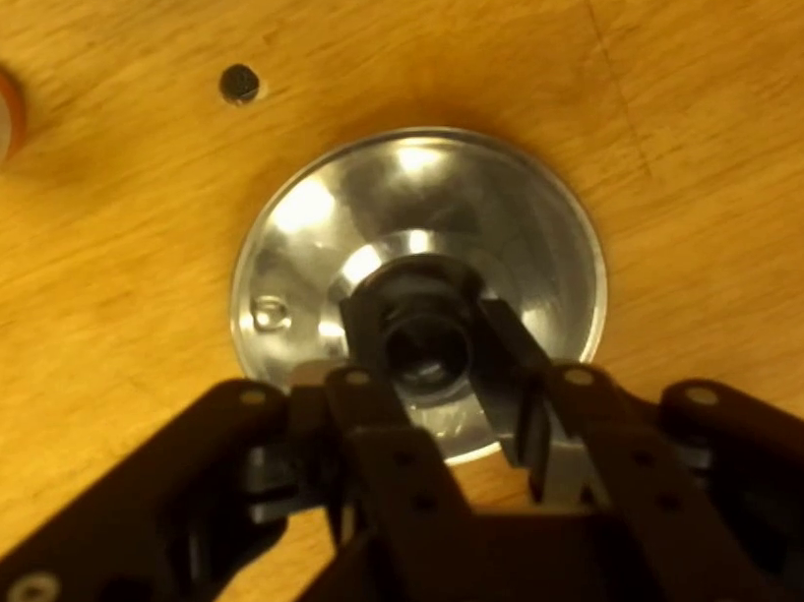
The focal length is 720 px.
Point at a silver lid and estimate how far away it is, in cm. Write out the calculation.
Location: (426, 189)
Edge pixels: (236, 266), (595, 236)
Span in the image = sqrt((595 - 236)**2 + (266 - 236)**2) = 360 px
True span ~ 8.9 cm
Distance from the camera = focal length * true span / span in the image = 720 * 8.9 / 360 = 17.8 cm
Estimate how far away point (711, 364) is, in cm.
19.8
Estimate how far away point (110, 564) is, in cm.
8.4
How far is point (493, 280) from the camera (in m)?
0.179
